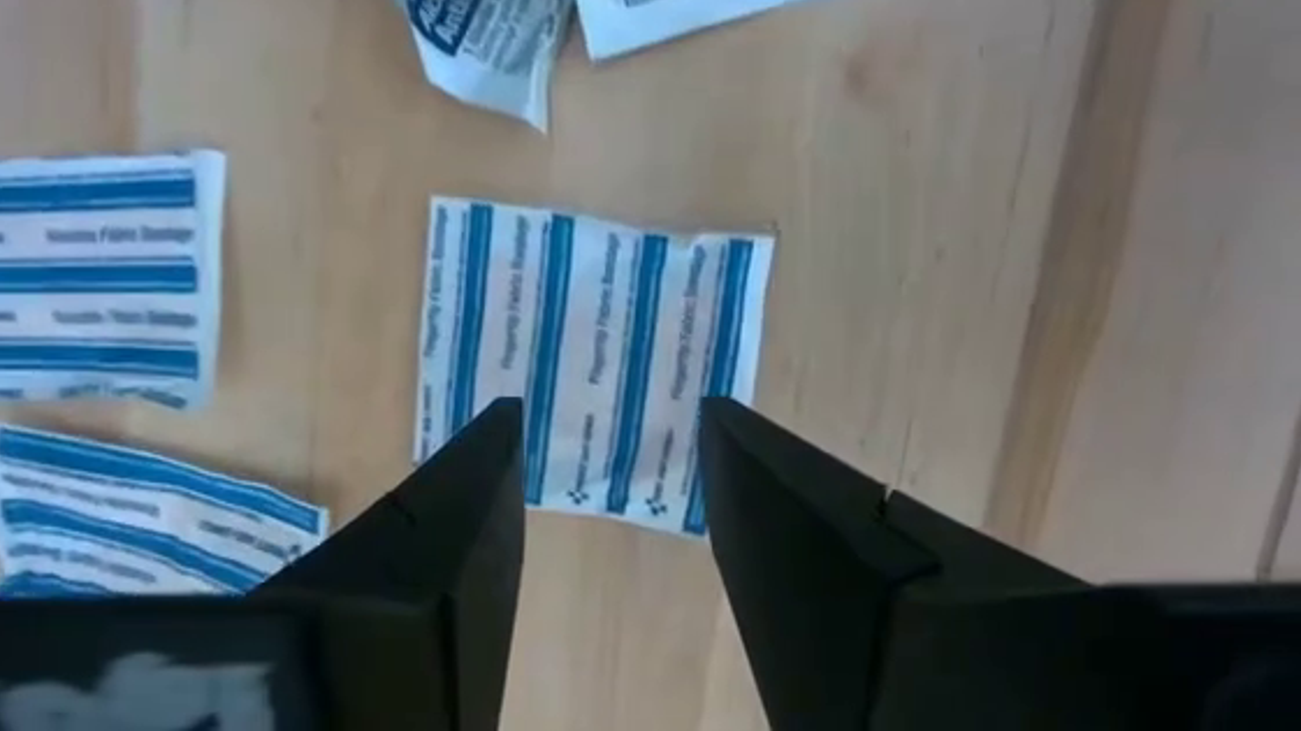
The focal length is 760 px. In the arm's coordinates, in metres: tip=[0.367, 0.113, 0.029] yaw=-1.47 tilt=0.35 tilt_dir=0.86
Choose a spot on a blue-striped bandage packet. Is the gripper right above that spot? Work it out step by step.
Blue-striped bandage packet: pixel (590, 314)
Spot straight below the gripper: (661, 391)
Offset right in the image ~ -0.014 m
Offset up in the image ~ 0.014 m
Image right, in the arm's axes = (cos(yaw), sin(yaw)) = (cos(-1.47), sin(-1.47)) = (0.101, -0.995)
Image up, in the arm's axes = (-sin(yaw), cos(yaw)) = (0.995, 0.101)
Move = offset right * image right + offset up * image up = -0.014 * (0.101, -0.995) + 0.014 * (0.995, 0.101) = (0.013, 0.015) m
New position = tip + move = (0.367, 0.113) + (0.013, 0.015) = (0.380, 0.128) m
Length of the move = sqrt(0.013**2 + 0.015**2) = 0.01985 m
Lined up (within 0.02 m)? 0.01985 < 0.02, so yes
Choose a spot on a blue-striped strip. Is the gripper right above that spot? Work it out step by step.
Blue-striped strip: pixel (657, 244)
Spot straight below the gripper: (661, 391)
Offset right in the image ~ -0.001 m
Offset up in the image ~ 0.028 m
Image right, in the arm's axes = (cos(yaw), sin(yaw)) = (cos(-1.47), sin(-1.47)) = (0.101, -0.995)
Image up, in the arm's axes = (-sin(yaw), cos(yaw)) = (0.995, 0.101)
Move = offset right * image right + offset up * image up = -0.001 * (0.101, -0.995) + 0.028 * (0.995, 0.101) = (0.028, 0.004) m
New position = tip + move = (0.367, 0.113) + (0.028, 0.004) = (0.395, 0.117) m
Length of the move = sqrt(0.028**2 + 0.004**2) = 0.028 m
Lined up (within 0.02 m)? 0.028 >= 0.02, so no
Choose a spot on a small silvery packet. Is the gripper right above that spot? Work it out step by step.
Small silvery packet: pixel (485, 15)
Spot straight below the gripper: (661, 391)
Offset right in the image ~ -0.032 m
Offset up in the image ~ 0.070 m
Image right, in the arm's axes = (cos(yaw), sin(yaw)) = (cos(-1.47), sin(-1.47)) = (0.101, -0.995)
Image up, in the arm's axes = (-sin(yaw), cos(yaw)) = (0.995, 0.101)
Move = offset right * image right + offset up * image up = -0.032 * (0.101, -0.995) + 0.070 * (0.995, 0.101) = (0.066, 0.039) m
New position = tip + move = (0.367, 0.113) + (0.066, 0.039) = (0.433, 0.152) m
Length of the move = sqrt(0.066**2 + 0.039**2) = 0.077 m
Lined up (within 0.02 m)? 0.077 >= 0.02, so no
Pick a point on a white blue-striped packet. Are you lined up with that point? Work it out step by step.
White blue-striped packet: pixel (110, 520)
Spot straight below the gripper: (661, 391)
Offset right in the image ~ -0.124 m
Offset up in the image ~ -0.036 m
Image right, in the arm's axes = (cos(yaw), sin(yaw)) = (cos(-1.47), sin(-1.47)) = (0.101, -0.995)
Image up, in the arm's axes = (-sin(yaw), cos(yaw)) = (0.995, 0.101)
Move = offset right * image right + offset up * image up = -0.124 * (0.101, -0.995) + (-0.036) * (0.995, 0.101) = (-0.048, 0.120) m
New position = tip + move = (0.367, 0.113) + (-0.048, 0.120) = (0.319, 0.233) m
Length of the move = sqrt((-0.048)**2 + 0.120**2) = 0.129 m
Lined up (within 0.02 m)? 0.129 >= 0.02, so no
